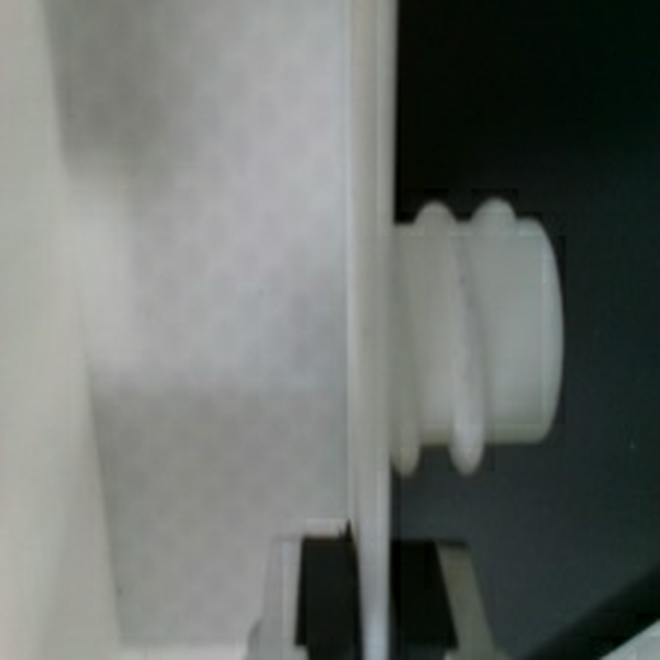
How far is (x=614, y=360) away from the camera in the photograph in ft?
0.365

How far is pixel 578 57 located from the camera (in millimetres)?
98

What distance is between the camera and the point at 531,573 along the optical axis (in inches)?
4.78

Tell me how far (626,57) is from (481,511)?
0.066 m

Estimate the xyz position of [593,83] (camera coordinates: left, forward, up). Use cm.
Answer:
(-5.5, 9.9, 2.9)

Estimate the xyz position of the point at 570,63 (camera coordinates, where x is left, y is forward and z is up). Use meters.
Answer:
(-0.050, 0.098, 0.031)

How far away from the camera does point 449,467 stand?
11.5cm

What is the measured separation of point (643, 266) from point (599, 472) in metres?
0.030

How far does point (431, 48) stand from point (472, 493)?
0.061 metres

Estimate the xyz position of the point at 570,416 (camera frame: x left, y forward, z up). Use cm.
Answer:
(-5.7, 11.3, -1.3)

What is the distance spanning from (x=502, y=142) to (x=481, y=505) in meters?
0.051

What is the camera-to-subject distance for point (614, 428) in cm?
11.4

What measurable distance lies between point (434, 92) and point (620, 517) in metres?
0.078

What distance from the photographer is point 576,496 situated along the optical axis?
0.385 ft

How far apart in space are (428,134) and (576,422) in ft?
0.180

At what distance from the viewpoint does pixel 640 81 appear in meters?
0.099

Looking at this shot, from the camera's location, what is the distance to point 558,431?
0.114 m

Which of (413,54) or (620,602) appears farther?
(620,602)

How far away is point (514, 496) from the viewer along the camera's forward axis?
0.117 metres

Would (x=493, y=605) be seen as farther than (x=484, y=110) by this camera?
Yes
